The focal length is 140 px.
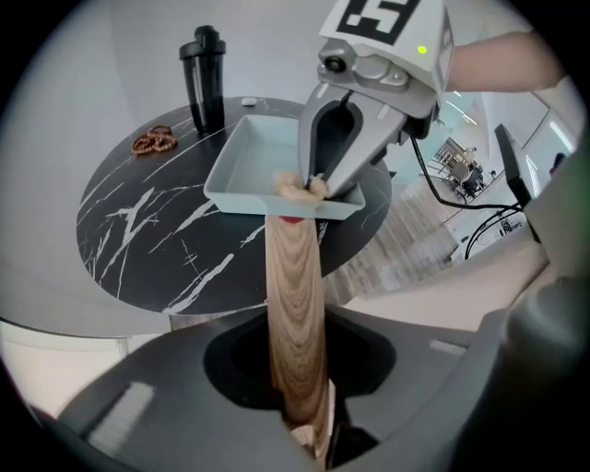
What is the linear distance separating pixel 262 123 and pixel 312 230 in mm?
220

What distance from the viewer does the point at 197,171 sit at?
0.550 ft

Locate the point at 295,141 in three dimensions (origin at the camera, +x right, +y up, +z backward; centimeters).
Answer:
(0.1, 16.8, -21.9)

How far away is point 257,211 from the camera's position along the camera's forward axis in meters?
0.137

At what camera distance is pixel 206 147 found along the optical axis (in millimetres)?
199

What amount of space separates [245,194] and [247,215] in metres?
0.028

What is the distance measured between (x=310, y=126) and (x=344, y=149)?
0.148 ft

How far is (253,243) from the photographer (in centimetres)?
13.1

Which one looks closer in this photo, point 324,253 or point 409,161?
point 324,253

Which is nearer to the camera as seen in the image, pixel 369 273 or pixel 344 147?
pixel 344 147

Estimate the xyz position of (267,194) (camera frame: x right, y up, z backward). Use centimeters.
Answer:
(-3.2, 5.0, -16.1)

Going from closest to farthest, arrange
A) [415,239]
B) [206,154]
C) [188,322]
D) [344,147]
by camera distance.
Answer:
[344,147]
[206,154]
[188,322]
[415,239]

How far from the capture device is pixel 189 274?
0.347 ft

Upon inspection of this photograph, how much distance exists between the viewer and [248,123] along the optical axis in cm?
19.8

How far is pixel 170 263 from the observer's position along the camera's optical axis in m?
0.106

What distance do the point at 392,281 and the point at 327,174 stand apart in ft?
3.616

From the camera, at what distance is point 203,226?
0.130 m

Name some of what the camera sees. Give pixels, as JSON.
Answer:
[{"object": "black bottle", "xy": [205, 78]}, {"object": "brown chain-like coil", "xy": [154, 142]}, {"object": "scrubber", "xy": [300, 190]}]
